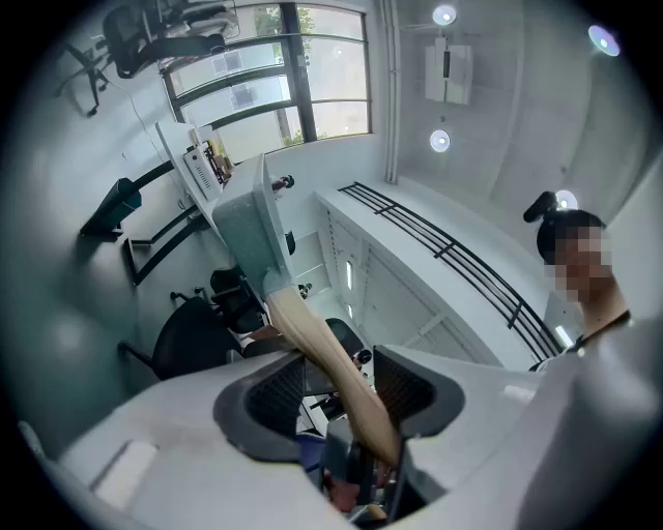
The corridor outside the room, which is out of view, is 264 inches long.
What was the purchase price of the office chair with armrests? The price of the chair cannot be determined from the photo.
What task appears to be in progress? Handling a pale, translucent container
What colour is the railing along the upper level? The railing is black.
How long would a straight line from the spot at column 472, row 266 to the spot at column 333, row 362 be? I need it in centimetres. I'd say 289 cm.
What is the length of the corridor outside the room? 264 inches
